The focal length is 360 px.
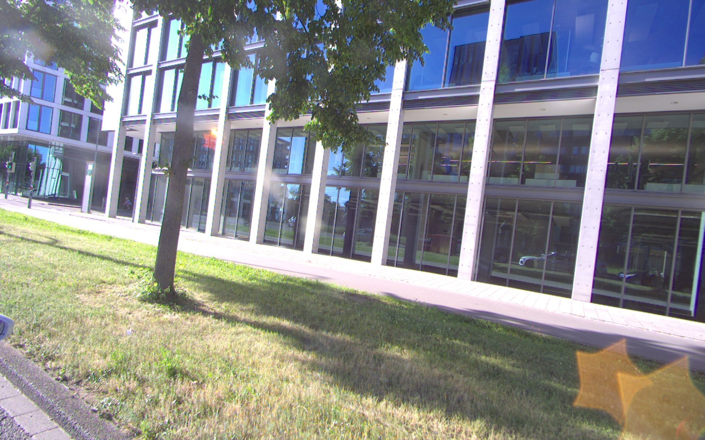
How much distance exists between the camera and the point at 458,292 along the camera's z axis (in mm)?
10726

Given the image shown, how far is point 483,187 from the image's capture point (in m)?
13.7

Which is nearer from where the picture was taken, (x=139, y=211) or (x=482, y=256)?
(x=482, y=256)

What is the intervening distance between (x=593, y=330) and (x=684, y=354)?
1477mm

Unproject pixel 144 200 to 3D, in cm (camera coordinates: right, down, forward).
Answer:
(-1475, -201, 2545)

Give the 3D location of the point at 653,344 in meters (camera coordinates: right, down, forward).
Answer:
(5.93, 2.19, 7.18)

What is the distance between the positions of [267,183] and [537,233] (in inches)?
520

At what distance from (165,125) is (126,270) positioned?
20.7m

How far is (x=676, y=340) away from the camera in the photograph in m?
7.85

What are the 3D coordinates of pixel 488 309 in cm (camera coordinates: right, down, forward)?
(320, 183, 861)

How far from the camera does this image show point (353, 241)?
1847cm

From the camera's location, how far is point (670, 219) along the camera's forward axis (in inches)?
864

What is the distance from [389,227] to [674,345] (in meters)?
10.0

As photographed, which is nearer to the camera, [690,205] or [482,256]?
[690,205]

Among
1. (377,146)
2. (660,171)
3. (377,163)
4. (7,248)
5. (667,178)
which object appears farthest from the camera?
(377,163)

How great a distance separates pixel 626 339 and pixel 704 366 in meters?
1.30

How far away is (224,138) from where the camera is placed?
21.3 meters

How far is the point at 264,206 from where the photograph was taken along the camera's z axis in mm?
19467

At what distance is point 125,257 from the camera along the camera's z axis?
902 cm

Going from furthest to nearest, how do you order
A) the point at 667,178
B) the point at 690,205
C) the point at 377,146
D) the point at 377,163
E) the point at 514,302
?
the point at 377,163 → the point at 667,178 → the point at 690,205 → the point at 514,302 → the point at 377,146

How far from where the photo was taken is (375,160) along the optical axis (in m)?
30.6

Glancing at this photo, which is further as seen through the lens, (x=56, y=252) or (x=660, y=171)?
(x=660, y=171)

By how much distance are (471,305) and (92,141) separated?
4928 cm
